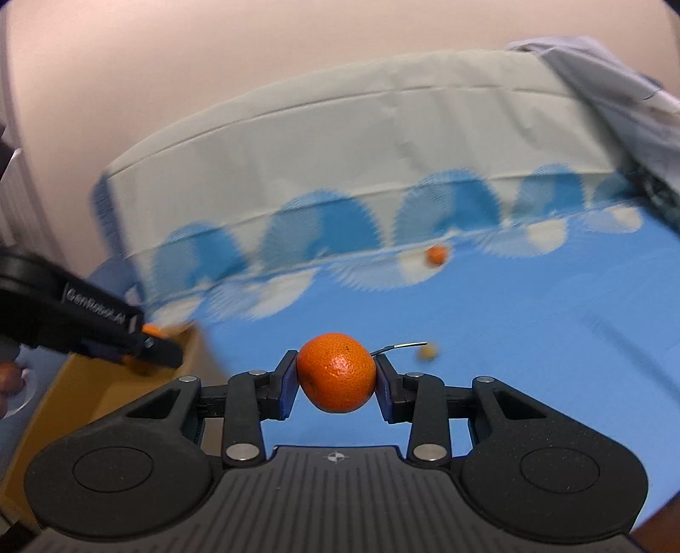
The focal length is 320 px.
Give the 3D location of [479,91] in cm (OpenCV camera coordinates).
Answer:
(32.2, -43.8, 57.1)

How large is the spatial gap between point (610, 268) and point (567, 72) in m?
0.527

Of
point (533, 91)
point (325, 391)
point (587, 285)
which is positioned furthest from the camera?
point (533, 91)

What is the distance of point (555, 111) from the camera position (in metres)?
0.566

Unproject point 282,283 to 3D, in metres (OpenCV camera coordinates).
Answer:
(-0.118, -0.003, 0.680)

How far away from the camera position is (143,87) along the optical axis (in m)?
0.638

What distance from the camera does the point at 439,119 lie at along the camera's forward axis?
59.8cm

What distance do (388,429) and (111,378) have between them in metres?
0.485

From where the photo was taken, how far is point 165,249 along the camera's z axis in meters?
0.678

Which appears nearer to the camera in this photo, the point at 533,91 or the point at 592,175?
the point at 533,91

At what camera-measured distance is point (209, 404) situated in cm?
8.6

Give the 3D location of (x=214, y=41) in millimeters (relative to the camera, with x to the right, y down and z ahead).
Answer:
(-316, -627, 595)

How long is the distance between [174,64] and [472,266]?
2.922 feet

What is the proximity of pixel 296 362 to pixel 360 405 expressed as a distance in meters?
0.031

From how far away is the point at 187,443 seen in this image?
0.185 feet

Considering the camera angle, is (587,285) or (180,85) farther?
(180,85)

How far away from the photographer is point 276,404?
92 millimetres

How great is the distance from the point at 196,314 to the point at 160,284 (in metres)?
0.139

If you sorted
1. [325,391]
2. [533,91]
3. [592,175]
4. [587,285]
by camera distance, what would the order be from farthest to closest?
1. [592,175]
2. [533,91]
3. [587,285]
4. [325,391]

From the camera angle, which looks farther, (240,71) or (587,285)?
(240,71)

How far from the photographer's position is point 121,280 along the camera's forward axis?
65.7 centimetres

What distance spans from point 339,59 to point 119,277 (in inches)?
30.10

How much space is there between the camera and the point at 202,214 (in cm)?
66.1
